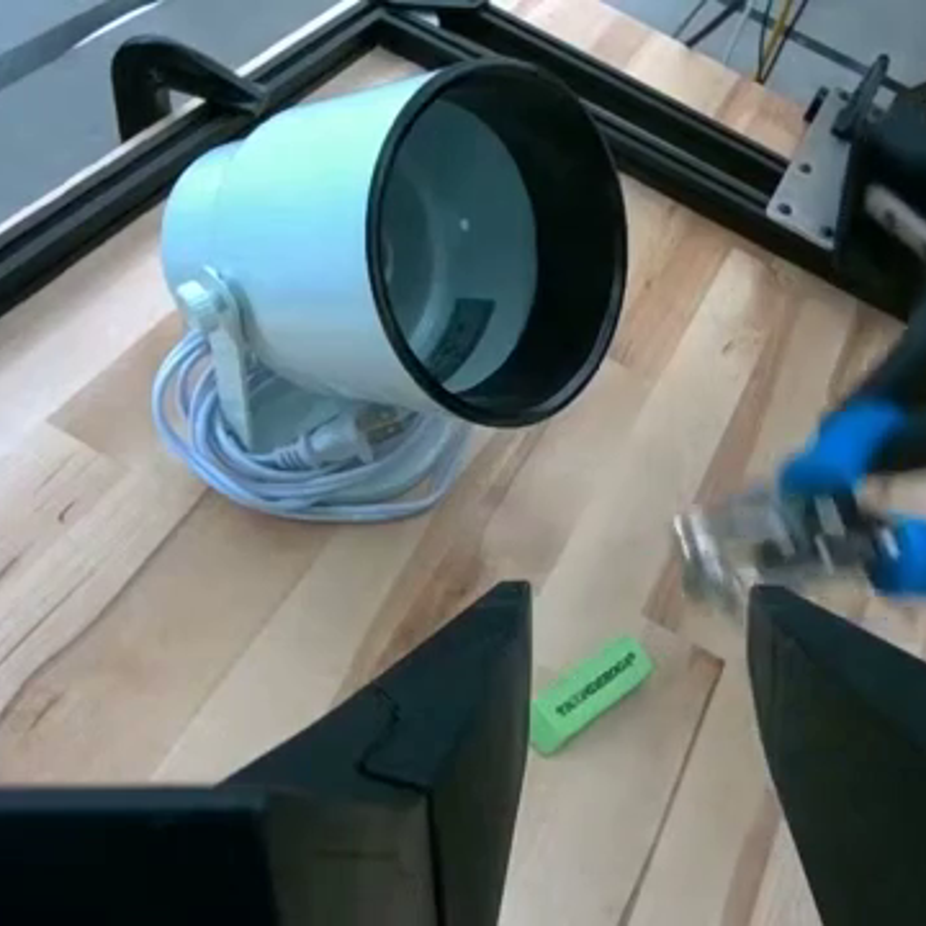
* **the light-green eraser block at 613,670 distance to camera (inches):** 13.7
* **the lamp at 304,235 offset from gripper (L/R) (inches; count right as positive):** -3.3
